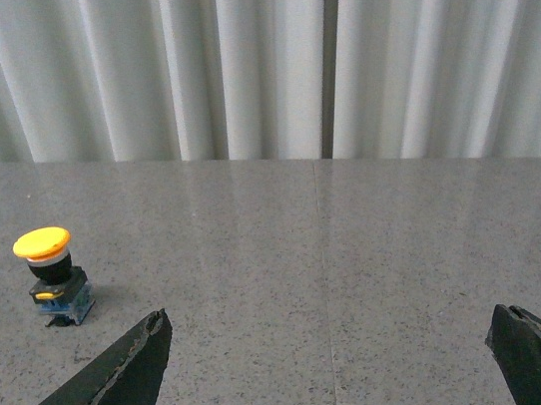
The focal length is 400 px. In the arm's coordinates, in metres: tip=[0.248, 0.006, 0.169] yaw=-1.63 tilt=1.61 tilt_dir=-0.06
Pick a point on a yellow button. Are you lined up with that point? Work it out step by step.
Yellow button: at (52, 277)
Spot straight below the gripper: below the image
Gap right in the image ≈ -0.190 m
Gap up in the image ≈ 0.170 m
Image right, in the arm's axes = (cos(yaw), sin(yaw)) = (cos(-1.63), sin(-1.63)) = (-0.059, -0.998)
Image up, in the arm's axes = (-sin(yaw), cos(yaw)) = (0.998, -0.059)
Move = gap right × image right + gap up × image up = -0.190 × (-0.059, -0.998) + 0.170 × (0.998, -0.059) = (0.181, 0.180) m
Target = tip + move = (0.248, 0.006) + (0.181, 0.180) = (0.429, 0.186) m
Length of the move = √(0.181² + 0.180²) = 0.255 m
Lined up (within 0.02 m)? 0.255 ≥ 0.02, so no
